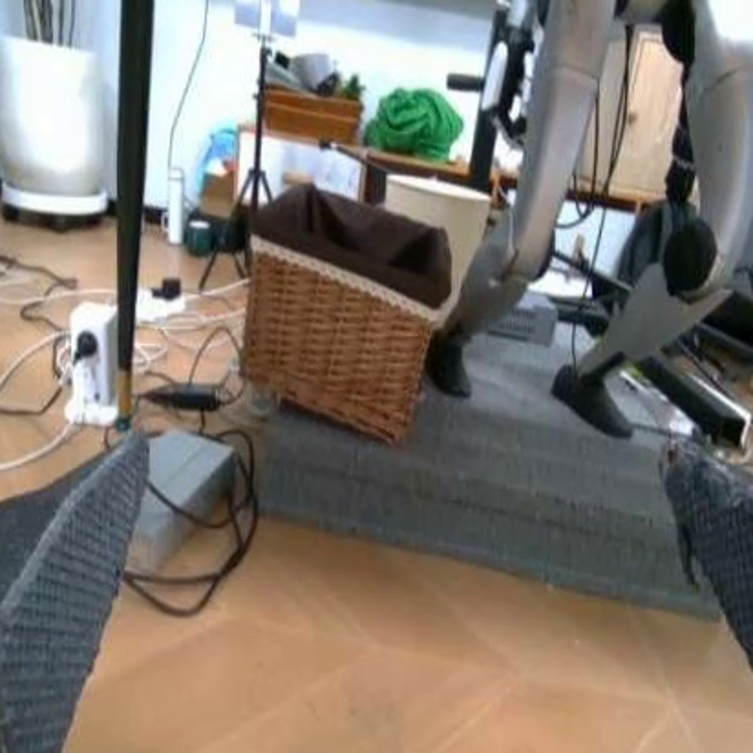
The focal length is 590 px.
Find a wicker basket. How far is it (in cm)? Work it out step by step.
Pixel: (339, 342)
Opposite edges: (249, 313), (421, 376)
Size in pixels = √((421 - 249)² + (376 - 313)²) = 183 px
Physical size ≈ 28.5 cm
Distance from the camera = focal length · physical size / size in pixels = 590 · 28.5 / 183 = 91.9 cm
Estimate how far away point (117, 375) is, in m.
1.098
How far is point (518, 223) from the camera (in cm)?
98.6
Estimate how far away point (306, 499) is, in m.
0.956
